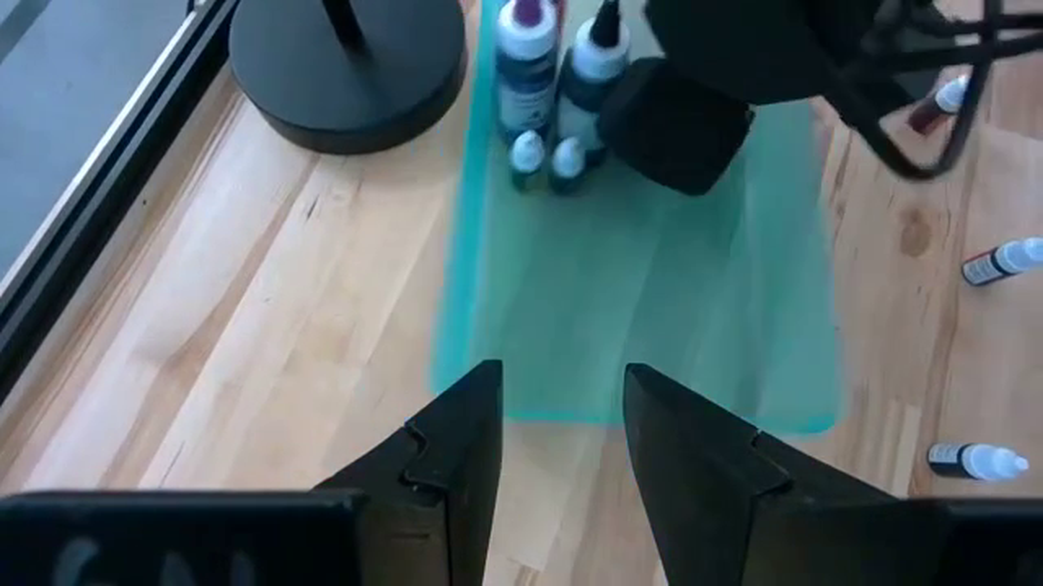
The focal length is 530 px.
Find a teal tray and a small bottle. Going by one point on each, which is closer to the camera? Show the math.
Teal tray: at (616, 275), depth ≈ 32.5 cm
Small bottle: at (1016, 258), depth ≈ 29.5 cm
Comparison: 29.5 < 32.5
Closer: small bottle
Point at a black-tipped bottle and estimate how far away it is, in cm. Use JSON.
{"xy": [598, 51], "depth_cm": 26.0}
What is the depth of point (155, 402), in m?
0.300
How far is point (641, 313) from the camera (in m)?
0.319
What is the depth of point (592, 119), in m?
0.299
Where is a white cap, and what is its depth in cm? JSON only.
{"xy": [571, 157], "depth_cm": 31.0}
